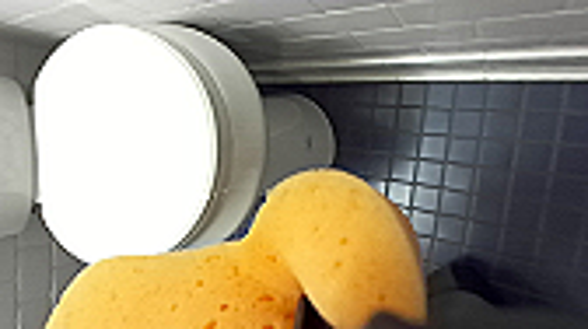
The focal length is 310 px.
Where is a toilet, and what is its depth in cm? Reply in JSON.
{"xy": [166, 148], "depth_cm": 35.4}
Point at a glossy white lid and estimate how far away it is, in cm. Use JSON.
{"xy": [127, 138], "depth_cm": 39.7}
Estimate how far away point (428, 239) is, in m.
0.63
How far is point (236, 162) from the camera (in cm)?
34.5
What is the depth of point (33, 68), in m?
0.73
